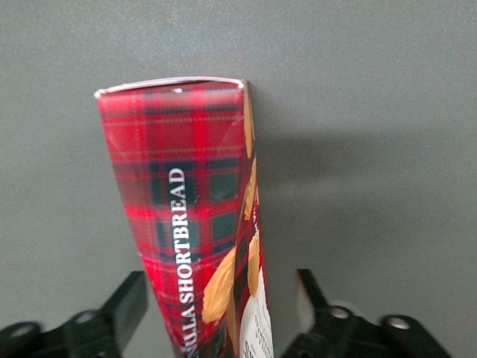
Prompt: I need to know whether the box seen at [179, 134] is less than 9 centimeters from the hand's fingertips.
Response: no

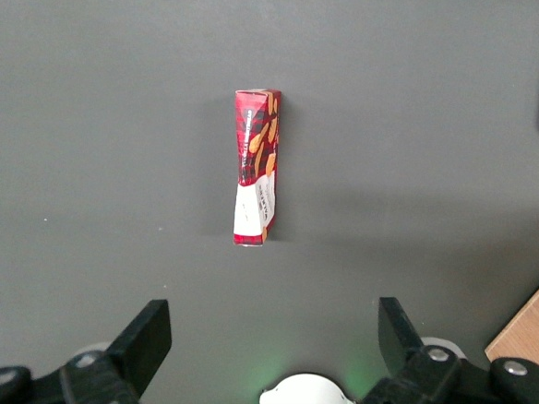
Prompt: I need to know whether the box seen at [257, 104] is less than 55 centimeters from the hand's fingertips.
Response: yes

